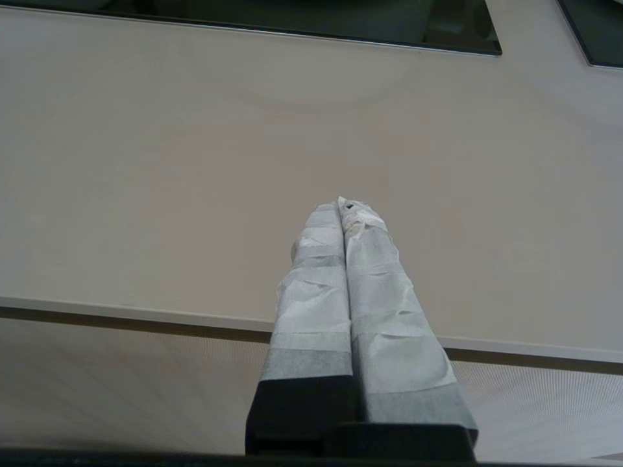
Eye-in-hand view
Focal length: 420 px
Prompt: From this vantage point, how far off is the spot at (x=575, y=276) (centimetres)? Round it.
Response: roughly 25 cm

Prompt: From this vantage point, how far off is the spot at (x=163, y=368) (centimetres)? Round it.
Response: roughly 25 cm

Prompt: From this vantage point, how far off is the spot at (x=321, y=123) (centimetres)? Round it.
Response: roughly 31 cm

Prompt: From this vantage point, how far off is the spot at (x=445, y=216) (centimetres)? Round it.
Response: roughly 27 cm

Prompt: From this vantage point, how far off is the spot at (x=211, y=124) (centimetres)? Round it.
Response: roughly 30 cm

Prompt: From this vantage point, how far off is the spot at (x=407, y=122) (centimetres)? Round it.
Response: roughly 31 cm

